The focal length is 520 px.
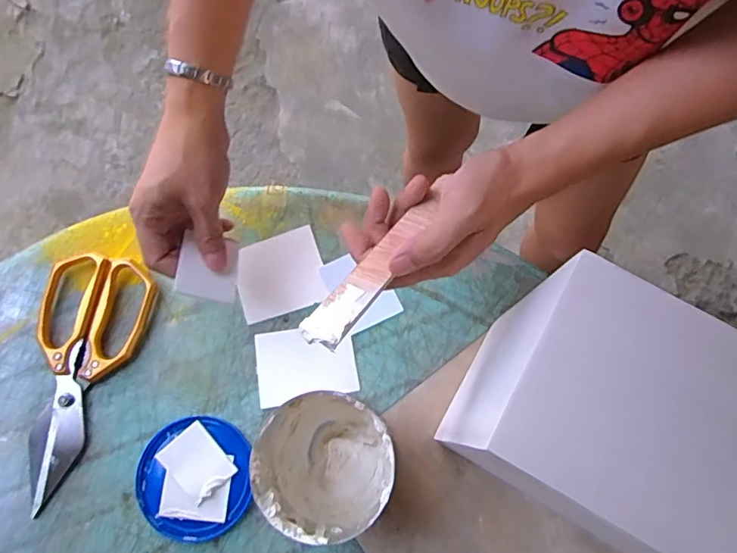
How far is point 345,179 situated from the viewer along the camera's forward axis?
1272 millimetres

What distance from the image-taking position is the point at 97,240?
505mm

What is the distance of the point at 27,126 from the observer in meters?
1.29

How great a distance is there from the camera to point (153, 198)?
38.8 centimetres

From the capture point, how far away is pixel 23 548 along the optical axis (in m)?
0.44

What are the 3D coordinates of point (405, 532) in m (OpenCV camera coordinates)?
(0.032, 0.219, 0.447)

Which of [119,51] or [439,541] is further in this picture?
[119,51]

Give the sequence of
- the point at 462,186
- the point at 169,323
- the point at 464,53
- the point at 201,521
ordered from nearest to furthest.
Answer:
the point at 462,186
the point at 464,53
the point at 201,521
the point at 169,323

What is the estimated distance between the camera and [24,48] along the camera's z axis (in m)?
1.37

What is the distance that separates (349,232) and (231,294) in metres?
0.19

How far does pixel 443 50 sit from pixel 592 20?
137mm

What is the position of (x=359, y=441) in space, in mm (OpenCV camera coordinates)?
(-8, 143, 453)

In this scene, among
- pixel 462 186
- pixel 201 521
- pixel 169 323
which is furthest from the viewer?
pixel 169 323

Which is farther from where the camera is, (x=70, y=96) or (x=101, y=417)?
(x=70, y=96)

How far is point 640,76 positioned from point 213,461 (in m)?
0.43

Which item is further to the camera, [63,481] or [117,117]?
[117,117]

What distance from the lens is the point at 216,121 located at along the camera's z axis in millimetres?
394

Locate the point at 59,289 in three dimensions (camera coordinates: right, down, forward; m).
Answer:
(-0.291, 0.012, 0.491)

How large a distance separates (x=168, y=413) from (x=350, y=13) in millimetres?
1247

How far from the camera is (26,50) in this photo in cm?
136.6

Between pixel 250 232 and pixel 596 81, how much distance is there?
0.32 m

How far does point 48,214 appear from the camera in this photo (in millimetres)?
1251

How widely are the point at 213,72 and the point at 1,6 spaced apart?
146.1 cm
